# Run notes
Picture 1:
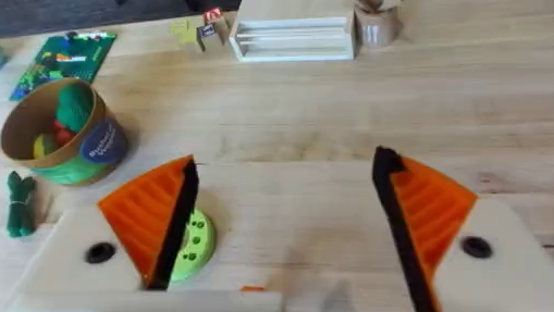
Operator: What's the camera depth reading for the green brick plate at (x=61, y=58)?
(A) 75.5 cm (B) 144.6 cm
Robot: A
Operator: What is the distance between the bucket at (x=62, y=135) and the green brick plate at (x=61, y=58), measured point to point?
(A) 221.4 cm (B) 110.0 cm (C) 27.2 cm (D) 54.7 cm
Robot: C
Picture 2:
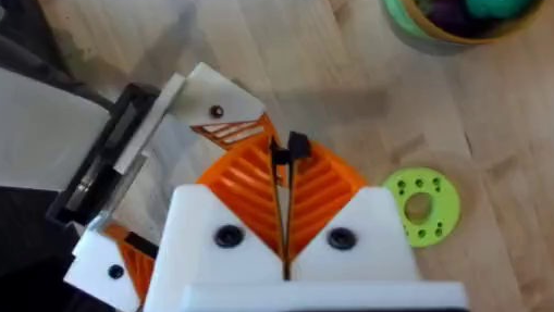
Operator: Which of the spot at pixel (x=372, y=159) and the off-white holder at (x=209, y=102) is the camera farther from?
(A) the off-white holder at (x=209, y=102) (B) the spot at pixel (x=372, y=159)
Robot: B
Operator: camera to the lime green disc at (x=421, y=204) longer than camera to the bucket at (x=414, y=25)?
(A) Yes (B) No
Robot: A
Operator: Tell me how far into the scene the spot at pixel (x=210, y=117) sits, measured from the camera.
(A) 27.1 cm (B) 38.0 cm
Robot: A
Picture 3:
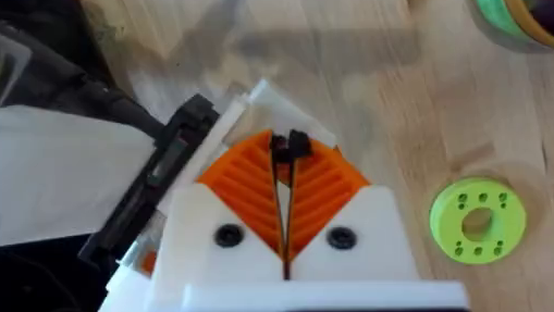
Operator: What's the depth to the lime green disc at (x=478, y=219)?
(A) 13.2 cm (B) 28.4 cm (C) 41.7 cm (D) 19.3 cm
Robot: C
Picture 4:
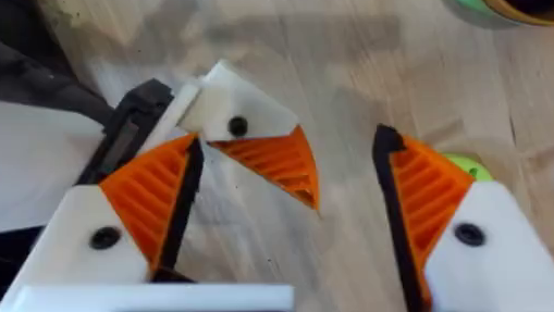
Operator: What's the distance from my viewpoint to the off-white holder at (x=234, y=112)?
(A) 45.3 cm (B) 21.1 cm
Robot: B
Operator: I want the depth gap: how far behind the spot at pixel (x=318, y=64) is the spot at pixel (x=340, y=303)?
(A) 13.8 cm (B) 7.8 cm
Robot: B
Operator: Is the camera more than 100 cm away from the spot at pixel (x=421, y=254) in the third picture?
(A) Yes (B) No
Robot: B
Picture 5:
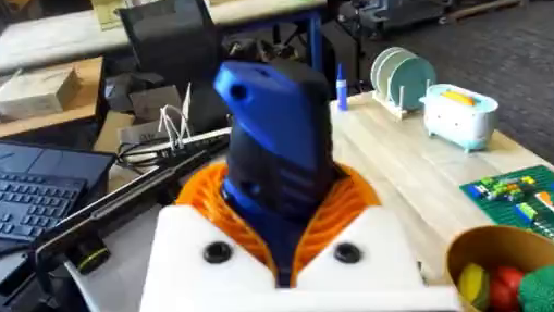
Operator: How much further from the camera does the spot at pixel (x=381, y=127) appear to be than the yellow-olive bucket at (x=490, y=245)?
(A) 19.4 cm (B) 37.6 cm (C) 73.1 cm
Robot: B
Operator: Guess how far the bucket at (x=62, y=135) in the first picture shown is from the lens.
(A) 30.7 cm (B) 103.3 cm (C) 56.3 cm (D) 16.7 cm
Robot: C
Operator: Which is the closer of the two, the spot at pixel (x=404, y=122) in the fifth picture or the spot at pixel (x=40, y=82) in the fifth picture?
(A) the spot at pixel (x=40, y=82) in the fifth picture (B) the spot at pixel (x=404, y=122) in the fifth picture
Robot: B
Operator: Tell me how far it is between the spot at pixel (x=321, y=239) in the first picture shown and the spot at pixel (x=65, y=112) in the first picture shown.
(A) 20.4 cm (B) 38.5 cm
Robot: B
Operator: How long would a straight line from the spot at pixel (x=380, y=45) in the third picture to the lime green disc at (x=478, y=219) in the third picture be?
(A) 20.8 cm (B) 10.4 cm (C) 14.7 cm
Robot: A
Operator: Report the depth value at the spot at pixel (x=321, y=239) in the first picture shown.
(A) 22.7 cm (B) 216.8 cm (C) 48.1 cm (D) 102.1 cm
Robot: C
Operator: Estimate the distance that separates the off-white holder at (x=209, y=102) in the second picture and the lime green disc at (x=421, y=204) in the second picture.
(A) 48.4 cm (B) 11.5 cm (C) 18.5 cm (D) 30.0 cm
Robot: D
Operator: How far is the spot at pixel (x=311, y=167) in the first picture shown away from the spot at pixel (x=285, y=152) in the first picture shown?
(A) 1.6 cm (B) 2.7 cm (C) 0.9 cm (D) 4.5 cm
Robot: D
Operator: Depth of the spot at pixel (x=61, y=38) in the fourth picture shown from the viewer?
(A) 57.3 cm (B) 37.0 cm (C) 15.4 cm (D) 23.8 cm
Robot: B
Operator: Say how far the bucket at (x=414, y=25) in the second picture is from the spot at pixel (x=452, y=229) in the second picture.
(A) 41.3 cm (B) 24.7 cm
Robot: B
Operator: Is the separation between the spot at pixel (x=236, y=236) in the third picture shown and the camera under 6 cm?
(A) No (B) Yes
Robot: A
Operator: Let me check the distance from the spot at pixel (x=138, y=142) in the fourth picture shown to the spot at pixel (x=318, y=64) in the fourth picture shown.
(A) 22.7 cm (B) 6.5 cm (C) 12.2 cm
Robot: A
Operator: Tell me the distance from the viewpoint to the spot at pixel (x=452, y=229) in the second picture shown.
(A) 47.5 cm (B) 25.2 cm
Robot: A
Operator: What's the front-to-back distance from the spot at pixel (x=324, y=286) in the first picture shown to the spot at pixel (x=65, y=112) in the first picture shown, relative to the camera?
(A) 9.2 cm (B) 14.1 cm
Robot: A
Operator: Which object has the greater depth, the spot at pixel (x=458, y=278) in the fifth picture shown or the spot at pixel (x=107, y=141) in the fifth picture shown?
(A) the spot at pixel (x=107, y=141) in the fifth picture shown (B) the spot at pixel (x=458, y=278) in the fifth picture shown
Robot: A
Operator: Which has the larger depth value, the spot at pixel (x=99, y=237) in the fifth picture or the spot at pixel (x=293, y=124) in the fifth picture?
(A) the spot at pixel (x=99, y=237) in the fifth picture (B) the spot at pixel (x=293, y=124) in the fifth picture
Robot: A
